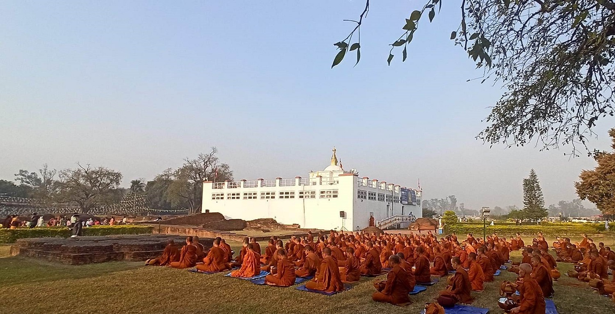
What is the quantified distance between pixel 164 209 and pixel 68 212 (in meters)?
15.3

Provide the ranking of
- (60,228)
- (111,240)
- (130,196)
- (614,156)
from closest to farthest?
1. (111,240)
2. (60,228)
3. (614,156)
4. (130,196)

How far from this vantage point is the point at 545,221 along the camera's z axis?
40969 mm

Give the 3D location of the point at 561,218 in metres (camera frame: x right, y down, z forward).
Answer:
(27.71, 6.73, 42.12)

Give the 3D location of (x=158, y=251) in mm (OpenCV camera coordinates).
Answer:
(-4817, 3050, 12516)

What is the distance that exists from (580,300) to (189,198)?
46578 mm

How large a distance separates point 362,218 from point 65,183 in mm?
31740

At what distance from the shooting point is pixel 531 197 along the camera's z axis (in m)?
46.4

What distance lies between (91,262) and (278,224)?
22.7 meters

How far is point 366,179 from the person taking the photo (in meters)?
32.6

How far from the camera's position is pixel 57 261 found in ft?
36.1

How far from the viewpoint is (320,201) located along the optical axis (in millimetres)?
31969

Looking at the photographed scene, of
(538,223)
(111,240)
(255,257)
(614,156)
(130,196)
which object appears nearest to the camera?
(255,257)

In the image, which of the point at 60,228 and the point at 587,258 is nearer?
the point at 587,258

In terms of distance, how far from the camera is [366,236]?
16.2 m

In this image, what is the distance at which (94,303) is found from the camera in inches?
254

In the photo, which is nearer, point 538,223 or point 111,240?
point 111,240

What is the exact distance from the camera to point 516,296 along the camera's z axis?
6.06 m

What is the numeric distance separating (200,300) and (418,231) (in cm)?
2602

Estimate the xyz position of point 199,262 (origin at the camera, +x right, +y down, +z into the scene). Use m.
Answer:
(-3.00, 2.95, 10.73)

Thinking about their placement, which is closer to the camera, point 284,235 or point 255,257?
point 255,257

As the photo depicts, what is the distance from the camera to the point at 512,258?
557 inches

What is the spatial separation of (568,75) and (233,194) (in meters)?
33.7
